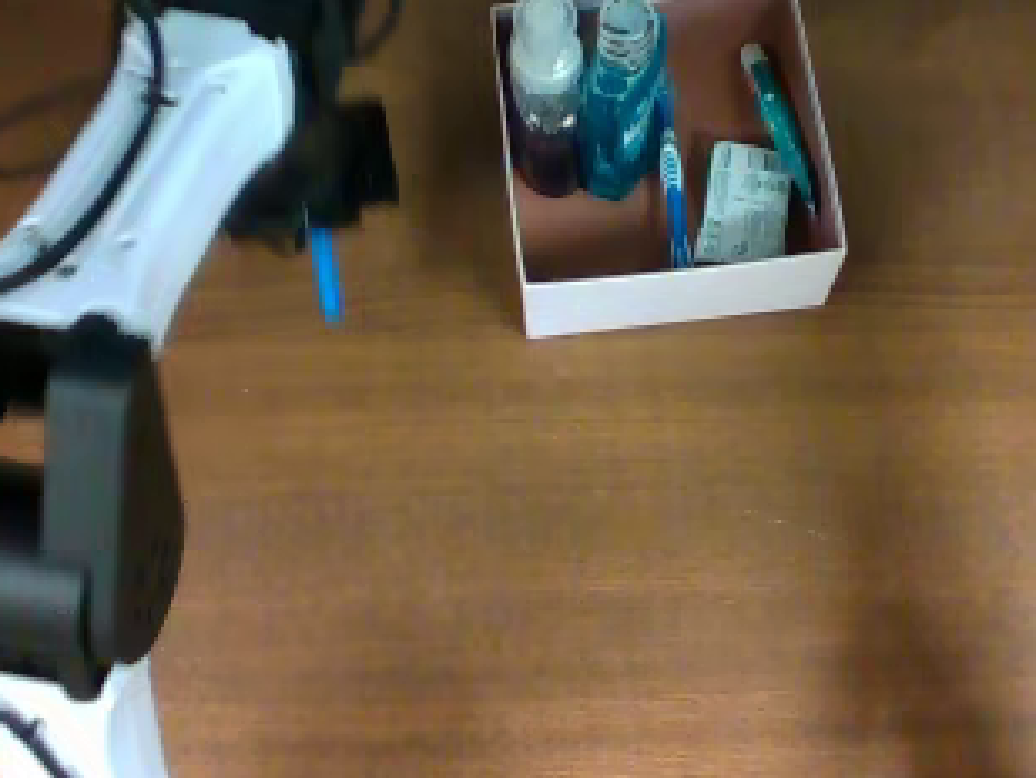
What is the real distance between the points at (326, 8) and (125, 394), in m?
0.236
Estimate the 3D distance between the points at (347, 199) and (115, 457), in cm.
34.3
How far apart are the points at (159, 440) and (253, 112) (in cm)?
15.8
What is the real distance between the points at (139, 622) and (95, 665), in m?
0.021
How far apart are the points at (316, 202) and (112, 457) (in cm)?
32.9
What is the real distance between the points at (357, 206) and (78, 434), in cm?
34.1
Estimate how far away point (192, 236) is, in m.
0.577
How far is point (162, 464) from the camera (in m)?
0.521
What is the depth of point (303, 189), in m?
0.779
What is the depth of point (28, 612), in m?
0.505
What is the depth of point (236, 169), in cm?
61.6
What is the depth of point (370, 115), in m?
0.832
